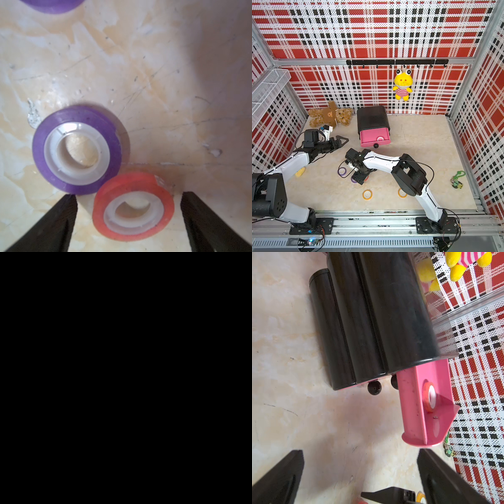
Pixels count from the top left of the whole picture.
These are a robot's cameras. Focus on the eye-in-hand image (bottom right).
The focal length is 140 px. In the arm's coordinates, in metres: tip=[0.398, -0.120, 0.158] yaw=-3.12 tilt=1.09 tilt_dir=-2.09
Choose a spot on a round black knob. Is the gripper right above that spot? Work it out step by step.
Round black knob: at (374, 387)
Where the gripper would land: (284, 448)
Gap right in the picture ≈ 0.145 m
Gap up in the picture ≈ 0.105 m
Picture right, in the arm's axes = (cos(yaw), sin(yaw)) = (cos(-3.12), sin(-3.12)) = (-1.000, -0.022)
Picture up, in the arm's axes = (-sin(yaw), cos(yaw)) = (0.022, -1.000)
Move = gap right × picture right + gap up × picture up = 0.145 × (-1.000, -0.022) + 0.105 × (0.022, -1.000) = (-0.143, -0.108) m
Goal = tip + move = (0.398, -0.120) + (-0.143, -0.108) = (0.255, -0.228) m
Distance to move = √((-0.143)² + (-0.108)²) = 0.179 m
Lined up (within 0.02 m)? 0.179 ≥ 0.02, so no
